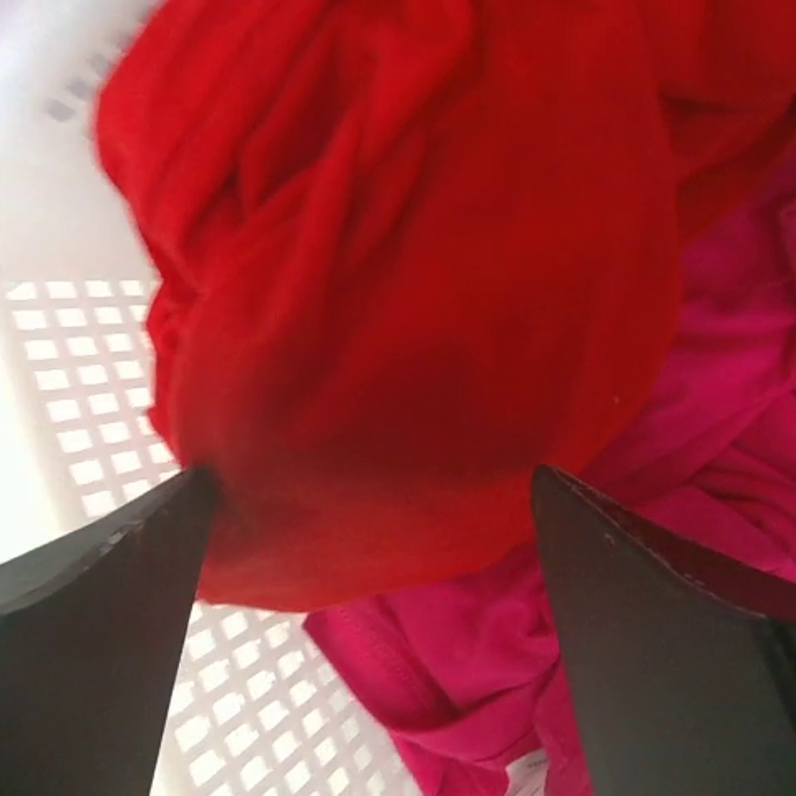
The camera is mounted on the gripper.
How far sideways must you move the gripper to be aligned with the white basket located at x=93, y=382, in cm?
8.9cm to the left
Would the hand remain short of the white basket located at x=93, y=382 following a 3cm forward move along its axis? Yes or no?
yes
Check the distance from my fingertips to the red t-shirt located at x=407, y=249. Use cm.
5.3cm
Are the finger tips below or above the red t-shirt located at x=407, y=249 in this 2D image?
below
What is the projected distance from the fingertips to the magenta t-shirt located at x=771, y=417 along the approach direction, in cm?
3.1cm
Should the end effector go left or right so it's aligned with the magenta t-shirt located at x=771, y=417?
right
